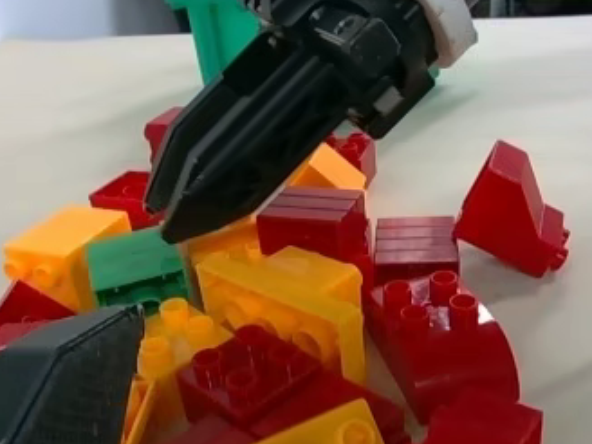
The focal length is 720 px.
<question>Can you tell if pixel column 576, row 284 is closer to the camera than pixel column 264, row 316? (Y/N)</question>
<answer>N</answer>
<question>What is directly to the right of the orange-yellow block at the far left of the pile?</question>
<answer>A green block is next to it.</answer>
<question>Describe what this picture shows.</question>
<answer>Black gripper fingers reach over a pile of red, yellow, orange and green toy building blocks on a pale surface, with a green object in the background.</answer>
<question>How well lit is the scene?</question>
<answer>The scene is brightly lit, with the colours easy to make out.</answer>
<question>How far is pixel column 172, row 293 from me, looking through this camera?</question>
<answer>From the look of it, pixel column 172, row 293 is 258 mm from the camera.</answer>
